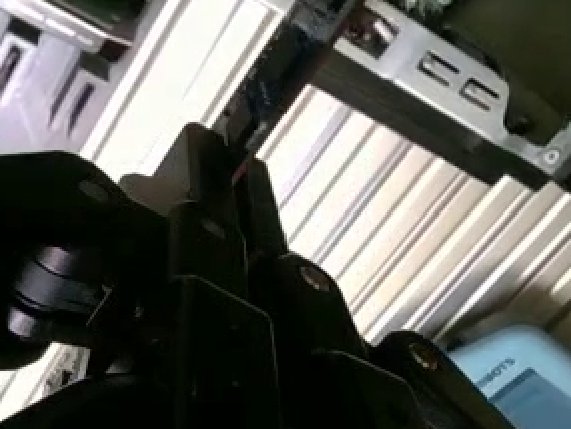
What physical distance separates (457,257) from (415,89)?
0.263 metres

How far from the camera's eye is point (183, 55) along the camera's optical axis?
0.378m

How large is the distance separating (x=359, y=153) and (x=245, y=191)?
0.282 metres

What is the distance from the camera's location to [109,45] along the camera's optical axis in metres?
0.297

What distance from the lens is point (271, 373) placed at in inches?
3.54

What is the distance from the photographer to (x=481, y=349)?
462mm

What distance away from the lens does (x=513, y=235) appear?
46.7 centimetres

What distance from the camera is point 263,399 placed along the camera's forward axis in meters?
0.084

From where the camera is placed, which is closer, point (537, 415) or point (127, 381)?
point (127, 381)

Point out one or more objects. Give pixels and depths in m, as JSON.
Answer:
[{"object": "ram", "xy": [287, 67], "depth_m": 0.149}, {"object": "teach pendant", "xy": [561, 421], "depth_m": 0.510}]

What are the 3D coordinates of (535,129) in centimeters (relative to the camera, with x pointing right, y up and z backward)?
(8.7, 3.0, -29.0)

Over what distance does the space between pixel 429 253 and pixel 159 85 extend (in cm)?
18.5

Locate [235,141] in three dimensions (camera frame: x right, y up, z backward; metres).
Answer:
(-0.010, 0.014, -0.155)

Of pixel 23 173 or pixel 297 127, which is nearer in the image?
pixel 23 173

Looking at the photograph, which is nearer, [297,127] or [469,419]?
[469,419]

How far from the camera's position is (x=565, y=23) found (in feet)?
1.004

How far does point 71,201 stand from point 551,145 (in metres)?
0.176

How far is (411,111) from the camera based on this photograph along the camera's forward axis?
24.9cm
